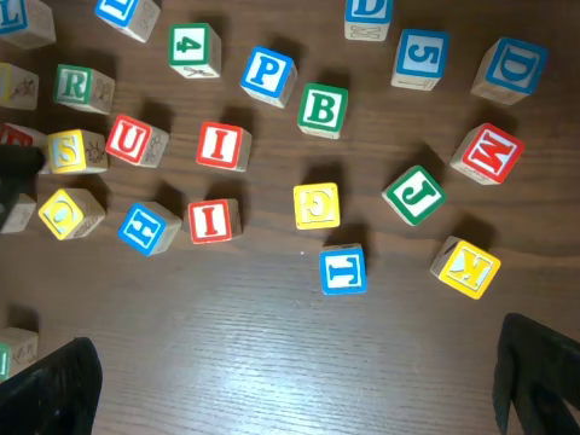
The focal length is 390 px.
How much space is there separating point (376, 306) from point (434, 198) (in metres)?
0.09

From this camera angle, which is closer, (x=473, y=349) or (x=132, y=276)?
(x=473, y=349)

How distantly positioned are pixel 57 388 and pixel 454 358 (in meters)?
0.28

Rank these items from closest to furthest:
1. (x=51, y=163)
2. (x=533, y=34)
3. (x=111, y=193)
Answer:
1. (x=533, y=34)
2. (x=51, y=163)
3. (x=111, y=193)

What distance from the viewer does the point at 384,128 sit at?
0.952 ft

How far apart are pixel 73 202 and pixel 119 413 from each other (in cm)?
18.5

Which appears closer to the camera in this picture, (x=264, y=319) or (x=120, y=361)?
(x=264, y=319)

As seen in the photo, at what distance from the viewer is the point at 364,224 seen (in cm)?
29.6

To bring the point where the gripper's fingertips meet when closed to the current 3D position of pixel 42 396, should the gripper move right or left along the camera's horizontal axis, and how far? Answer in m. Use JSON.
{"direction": "left", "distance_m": 0.046}

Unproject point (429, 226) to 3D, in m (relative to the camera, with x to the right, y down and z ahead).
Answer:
(0.103, 0.007, 0.289)

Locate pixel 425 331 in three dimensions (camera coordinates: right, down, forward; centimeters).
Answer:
(10.2, 8.5, 29.4)

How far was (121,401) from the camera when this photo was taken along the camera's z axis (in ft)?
1.09

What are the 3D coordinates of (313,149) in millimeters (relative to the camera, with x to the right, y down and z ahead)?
(18, -52, 299)

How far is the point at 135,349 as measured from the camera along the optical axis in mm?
329

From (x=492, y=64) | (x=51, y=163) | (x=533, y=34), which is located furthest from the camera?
(x=51, y=163)

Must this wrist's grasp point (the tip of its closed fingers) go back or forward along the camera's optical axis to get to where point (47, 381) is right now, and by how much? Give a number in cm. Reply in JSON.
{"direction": "back", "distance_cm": 1.9}

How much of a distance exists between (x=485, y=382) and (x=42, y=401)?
11.84 inches

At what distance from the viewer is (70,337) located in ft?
1.11

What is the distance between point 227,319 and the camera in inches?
12.42

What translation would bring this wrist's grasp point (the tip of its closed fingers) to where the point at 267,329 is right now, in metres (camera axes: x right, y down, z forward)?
(-0.017, 0.054, 0.216)

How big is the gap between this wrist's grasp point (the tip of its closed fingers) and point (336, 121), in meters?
0.20

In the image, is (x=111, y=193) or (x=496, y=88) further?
(x=111, y=193)

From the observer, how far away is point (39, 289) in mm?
339

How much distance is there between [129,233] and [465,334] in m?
0.26

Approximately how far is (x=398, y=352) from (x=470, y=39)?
23.5cm

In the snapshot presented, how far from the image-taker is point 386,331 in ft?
0.98

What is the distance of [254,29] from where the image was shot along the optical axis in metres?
0.30
